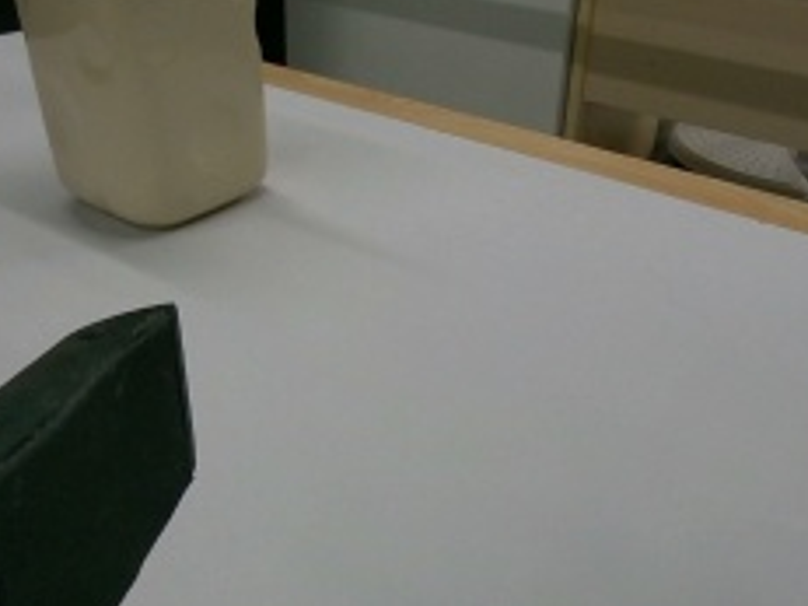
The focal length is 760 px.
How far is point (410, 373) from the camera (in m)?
0.269
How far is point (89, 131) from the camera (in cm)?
32.6
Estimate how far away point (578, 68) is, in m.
1.523
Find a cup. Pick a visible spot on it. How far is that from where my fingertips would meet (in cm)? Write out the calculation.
Where the fingertips would meet: at (527, 331), depth ≈ 11.2 cm
Cup: at (138, 19), depth ≈ 29.5 cm
Ahead = object depth - fingertip depth = 29.5 - 11.2 = 18.3 cm
Right of the fingertips ≈ -13.7 cm
Down from the fingertips ≈ -11.0 cm
Distance = √(ahead² + right² + down²) = √(18.3² + (-13.7)² + (-11.0)²) = 25.4 cm
